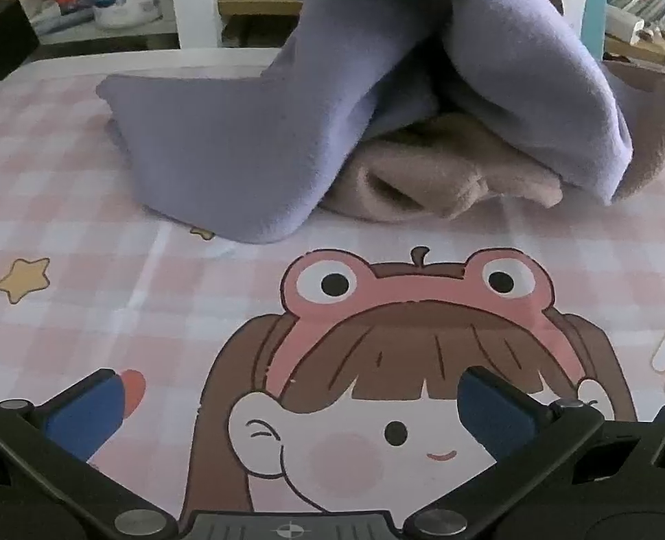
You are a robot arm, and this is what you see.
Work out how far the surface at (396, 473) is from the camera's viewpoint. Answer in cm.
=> about 18.6cm
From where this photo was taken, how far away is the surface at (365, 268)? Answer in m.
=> about 0.260m
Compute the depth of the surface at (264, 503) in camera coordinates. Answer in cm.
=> about 17.6cm
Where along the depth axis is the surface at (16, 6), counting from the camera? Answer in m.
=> about 0.439m
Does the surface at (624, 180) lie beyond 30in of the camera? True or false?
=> false
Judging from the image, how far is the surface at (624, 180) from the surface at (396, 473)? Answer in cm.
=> about 20.4cm
